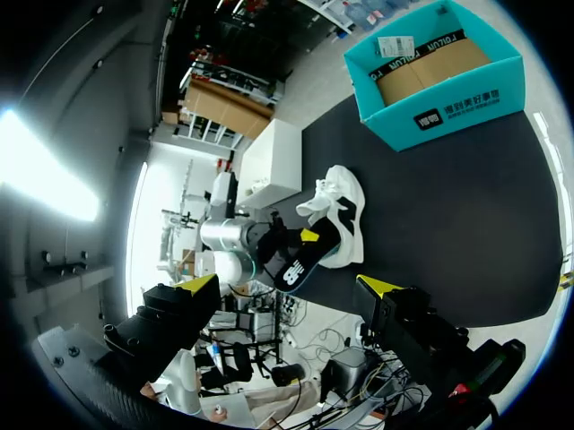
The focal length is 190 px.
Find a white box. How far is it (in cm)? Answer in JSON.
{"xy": [272, 160], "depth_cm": 67.9}
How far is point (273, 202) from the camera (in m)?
0.909
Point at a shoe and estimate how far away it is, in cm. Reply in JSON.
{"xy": [337, 201], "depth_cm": 47.3}
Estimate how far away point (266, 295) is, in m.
2.150
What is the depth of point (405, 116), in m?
0.279
